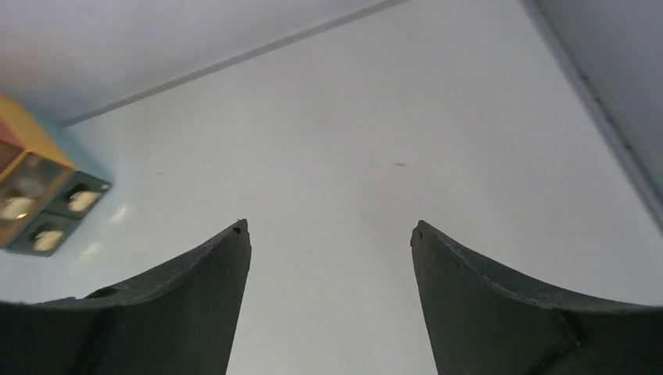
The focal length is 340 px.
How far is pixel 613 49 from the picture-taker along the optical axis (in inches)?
17.60

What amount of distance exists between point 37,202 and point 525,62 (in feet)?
2.474

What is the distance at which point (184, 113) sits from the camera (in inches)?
24.42

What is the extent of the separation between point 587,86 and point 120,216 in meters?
0.752

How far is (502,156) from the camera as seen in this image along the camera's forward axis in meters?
0.452

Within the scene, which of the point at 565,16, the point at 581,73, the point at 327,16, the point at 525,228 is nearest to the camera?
the point at 525,228

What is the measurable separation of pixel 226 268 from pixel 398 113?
443 millimetres

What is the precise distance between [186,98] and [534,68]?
1.926 ft

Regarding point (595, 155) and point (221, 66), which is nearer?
point (595, 155)

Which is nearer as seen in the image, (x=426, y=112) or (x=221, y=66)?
(x=426, y=112)

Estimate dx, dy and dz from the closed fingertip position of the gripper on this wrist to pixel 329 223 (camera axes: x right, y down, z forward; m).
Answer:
(-0.005, 0.033, 0.333)

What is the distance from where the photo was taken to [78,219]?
1.862ft

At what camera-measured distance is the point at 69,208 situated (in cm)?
54.4

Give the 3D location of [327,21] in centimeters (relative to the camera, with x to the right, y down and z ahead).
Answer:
(-1.3, -30.1, 60.8)

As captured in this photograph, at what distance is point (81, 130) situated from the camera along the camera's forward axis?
2.211ft

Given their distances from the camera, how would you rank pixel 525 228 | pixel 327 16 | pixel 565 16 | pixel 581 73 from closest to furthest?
pixel 525 228
pixel 581 73
pixel 565 16
pixel 327 16

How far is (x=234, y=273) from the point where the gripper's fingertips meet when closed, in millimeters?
46

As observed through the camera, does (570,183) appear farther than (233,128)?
No

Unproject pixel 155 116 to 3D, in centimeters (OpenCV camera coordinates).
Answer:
(-33.9, -13.5, 63.6)

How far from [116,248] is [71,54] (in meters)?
0.339

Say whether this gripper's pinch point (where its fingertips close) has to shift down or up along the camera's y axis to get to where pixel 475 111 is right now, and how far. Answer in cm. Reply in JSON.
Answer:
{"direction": "up", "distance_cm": 12.7}

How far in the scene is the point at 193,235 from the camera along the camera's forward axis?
530 mm

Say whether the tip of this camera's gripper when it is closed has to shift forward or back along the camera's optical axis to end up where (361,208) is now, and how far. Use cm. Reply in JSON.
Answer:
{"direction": "forward", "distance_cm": 32.8}

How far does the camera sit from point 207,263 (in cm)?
9.8

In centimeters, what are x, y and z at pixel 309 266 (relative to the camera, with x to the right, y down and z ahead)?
(-3.5, 11.0, 46.8)

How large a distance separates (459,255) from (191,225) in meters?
0.512

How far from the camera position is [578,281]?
15.13 inches
